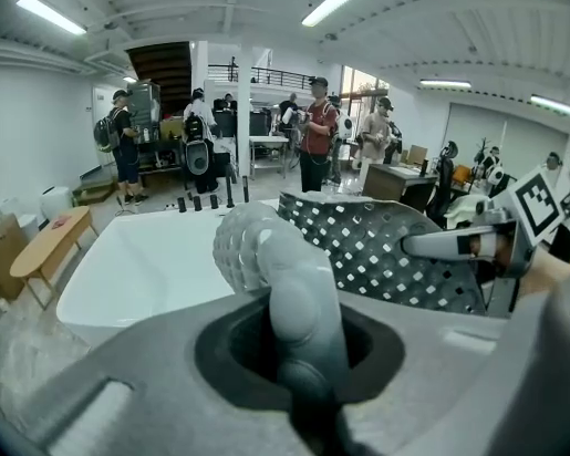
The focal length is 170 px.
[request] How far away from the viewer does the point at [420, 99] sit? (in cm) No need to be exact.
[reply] 312 cm.
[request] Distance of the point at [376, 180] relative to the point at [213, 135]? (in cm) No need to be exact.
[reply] 251 cm.
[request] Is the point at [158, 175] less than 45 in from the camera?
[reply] No.
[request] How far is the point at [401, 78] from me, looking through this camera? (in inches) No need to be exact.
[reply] 101 in.
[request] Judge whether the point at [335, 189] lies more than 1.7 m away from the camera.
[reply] Yes.
